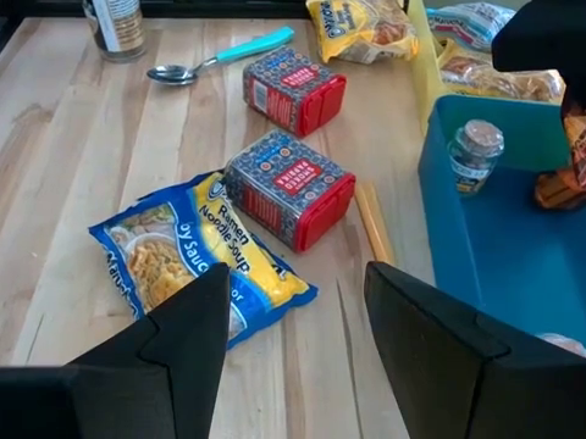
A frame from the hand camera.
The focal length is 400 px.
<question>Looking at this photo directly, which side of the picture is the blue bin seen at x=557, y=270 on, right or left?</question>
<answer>Right.</answer>
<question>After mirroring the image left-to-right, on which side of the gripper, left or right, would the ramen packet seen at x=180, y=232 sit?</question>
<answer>Right.</answer>
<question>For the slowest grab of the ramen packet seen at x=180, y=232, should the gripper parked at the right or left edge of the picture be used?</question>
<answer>Right.</answer>
